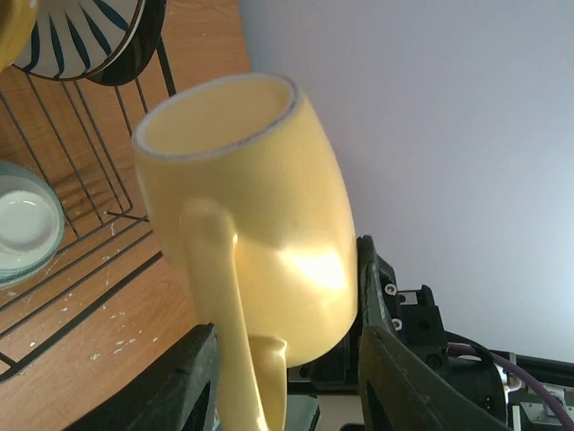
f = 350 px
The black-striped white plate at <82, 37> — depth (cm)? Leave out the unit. 26.9
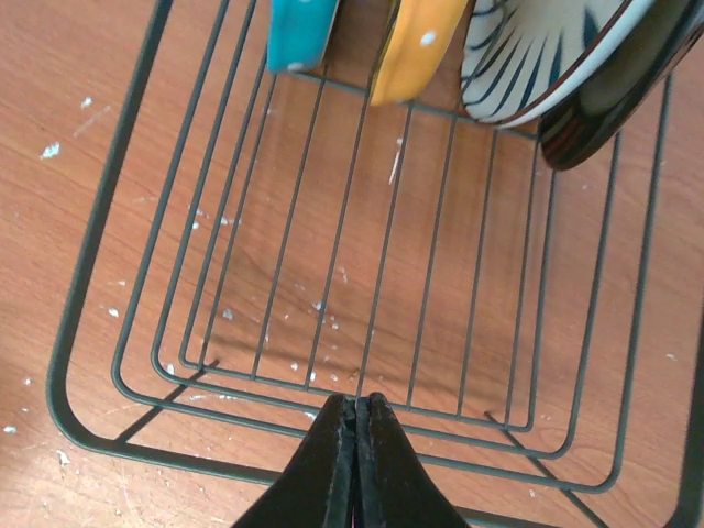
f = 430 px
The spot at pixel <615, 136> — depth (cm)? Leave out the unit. 31.7
